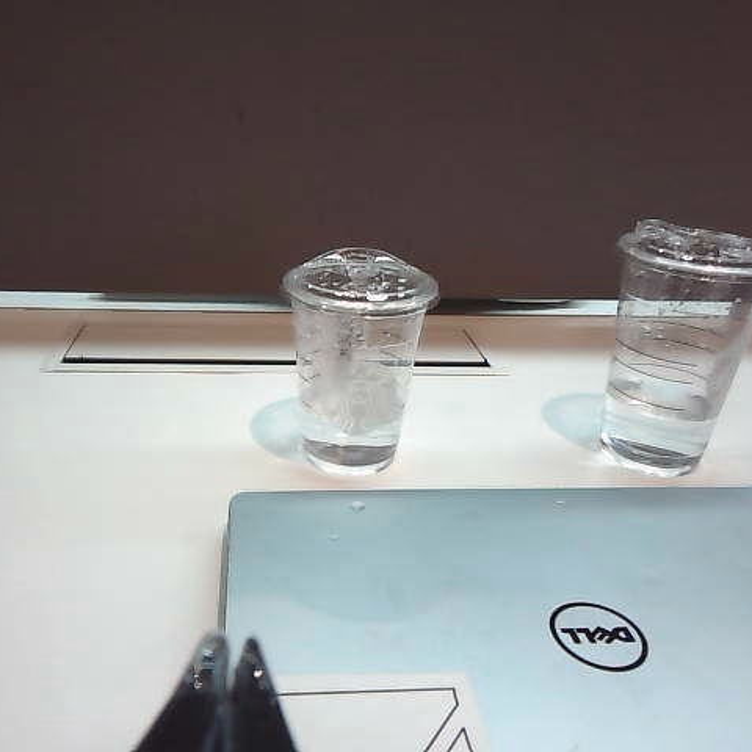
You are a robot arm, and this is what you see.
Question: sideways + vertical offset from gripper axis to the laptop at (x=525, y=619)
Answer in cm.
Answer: 11 right, then 17 down

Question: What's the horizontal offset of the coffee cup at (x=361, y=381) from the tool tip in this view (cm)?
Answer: 4 right

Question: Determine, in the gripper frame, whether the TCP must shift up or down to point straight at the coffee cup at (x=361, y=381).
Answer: down

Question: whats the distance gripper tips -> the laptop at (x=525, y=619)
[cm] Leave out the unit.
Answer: 26

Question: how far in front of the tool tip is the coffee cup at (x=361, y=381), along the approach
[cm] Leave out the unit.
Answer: 31

